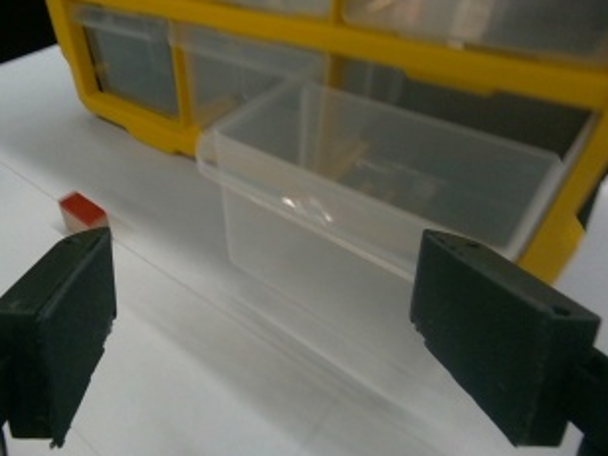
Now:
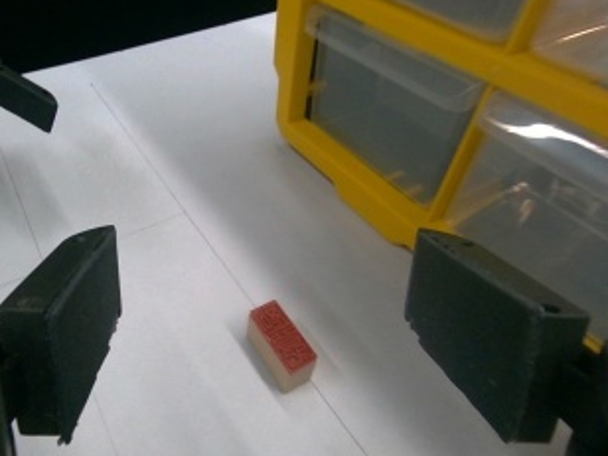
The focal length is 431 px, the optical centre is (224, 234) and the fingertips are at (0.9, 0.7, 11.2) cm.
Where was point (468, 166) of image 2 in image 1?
[187, 79]
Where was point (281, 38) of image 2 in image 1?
[59, 32]
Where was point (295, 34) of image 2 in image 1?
[66, 25]
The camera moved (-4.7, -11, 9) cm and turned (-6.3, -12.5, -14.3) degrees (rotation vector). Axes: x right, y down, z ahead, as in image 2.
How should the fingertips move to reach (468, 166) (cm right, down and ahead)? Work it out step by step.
Same point in image 1: (187, 79)
Lens distortion: small
Corrected for the turn = (187, 79) rotated by (6.3, 12.5, 14.3) degrees = (329, 28)
Disparity in x = 329 - 468 = -139 px
Pixels from centre = 329 - 224 = 105 px
Depth = (focal length * move right - pixels from centre * move ahead) / disparity = (431 * (-4.7) - 105 * 9) / (-139) = (-2025.7 - 945) / (-139) = -2970.7 / (-139) = 21.4 cm
Right of the camera ~ 12.3 cm
Down from the camera ~ -3.4 cm
From the fingertips = (right, down, depth) - fingertips = (12.3, -3.4, 21.4) - (0.9, 0.7, 11.2) = (11.4, -4.1, 10.2) cm
Between the fingers? no
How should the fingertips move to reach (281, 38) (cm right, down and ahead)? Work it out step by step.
Same point in image 1: (59, 32)
Lens distortion: small
Corrected for the turn = (59, 32) rotated by (6.3, 12.5, 14.3) degrees = (213, -42)
Disparity in y = -42 - 38 = -80 px
Pixels from centre = -42 - 234 = -276 px
Depth = (focal length * move down - pixels from centre * move ahead) / disparity = (431 * (-11) - (-276) * 9) / (-80) = (-4741 - (-2484)) / (-80) = -2257 / (-80) = 28.2 cm
Right of the camera = (x - centre x) * depth / focal length = (281 - 224) * 28.2 / 431 = 3.7 cm
Down from the camera = (y - centre y) * depth / focal length = (38 - 234) * 28.2 / 431 = -12.8 cm
From the fingertips = (right, down, depth) - fingertips = (3.7, -12.8, 28.2) - (0.9, 0.7, 11.2) = (2.8, -13.5, 17.0) cm
Between the fingers? no
